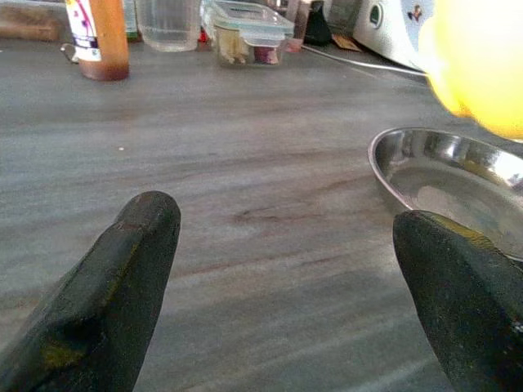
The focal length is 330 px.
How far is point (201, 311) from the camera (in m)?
0.155
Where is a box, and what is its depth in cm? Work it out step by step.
Position in the image: (248, 33)
Edge pixels: (206, 33), (292, 33)
Span in pixels = 292 − 206 = 86 px
Actual span ≈ 11.4 cm
Depth = focal length × actual span ÷ span in pixels = 330 × 11.4 ÷ 86 = 43.7 cm
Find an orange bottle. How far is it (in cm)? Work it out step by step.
Position in the image: (96, 22)
Edge pixels: (74, 42), (125, 35)
Span in pixels = √((125 − 74)² + (42 − 35)²) = 51 px
Actual span ≈ 4.9 cm
Depth = focal length × actual span ÷ span in pixels = 330 × 4.9 ÷ 51 = 31.7 cm
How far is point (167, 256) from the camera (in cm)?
9.1
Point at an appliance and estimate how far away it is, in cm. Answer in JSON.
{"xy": [387, 26], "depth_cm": 52.1}
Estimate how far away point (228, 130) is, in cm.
30.1
